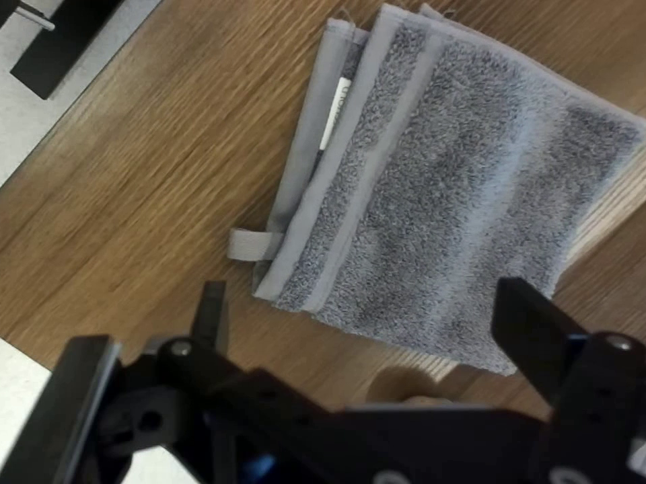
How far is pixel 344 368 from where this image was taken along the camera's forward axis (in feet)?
1.09

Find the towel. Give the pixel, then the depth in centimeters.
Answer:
[449,188], 30.1 centimeters

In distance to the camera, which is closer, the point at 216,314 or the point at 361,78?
the point at 216,314

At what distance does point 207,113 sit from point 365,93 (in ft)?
0.29

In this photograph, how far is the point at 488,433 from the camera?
0.09 metres

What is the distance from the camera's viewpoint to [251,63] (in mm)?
262

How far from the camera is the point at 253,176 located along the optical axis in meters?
0.28

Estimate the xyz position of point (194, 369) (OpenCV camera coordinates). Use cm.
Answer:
(-2.8, 2.7, 10.4)

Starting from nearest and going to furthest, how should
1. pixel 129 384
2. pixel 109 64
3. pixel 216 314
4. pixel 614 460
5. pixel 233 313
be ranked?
1. pixel 614 460
2. pixel 129 384
3. pixel 216 314
4. pixel 109 64
5. pixel 233 313

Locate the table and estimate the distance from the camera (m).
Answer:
[118,175], 0.265 m

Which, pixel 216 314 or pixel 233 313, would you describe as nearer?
pixel 216 314

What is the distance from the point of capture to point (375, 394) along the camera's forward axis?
34.2 cm

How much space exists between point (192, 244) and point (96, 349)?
182 millimetres

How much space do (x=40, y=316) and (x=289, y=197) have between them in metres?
0.16

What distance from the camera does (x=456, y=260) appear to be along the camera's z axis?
1.019 ft

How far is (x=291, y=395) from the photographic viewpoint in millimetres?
90

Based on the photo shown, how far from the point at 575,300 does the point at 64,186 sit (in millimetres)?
332

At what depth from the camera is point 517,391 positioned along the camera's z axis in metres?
0.36

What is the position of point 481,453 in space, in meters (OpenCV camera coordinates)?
(0.027, 0.036, 0.087)
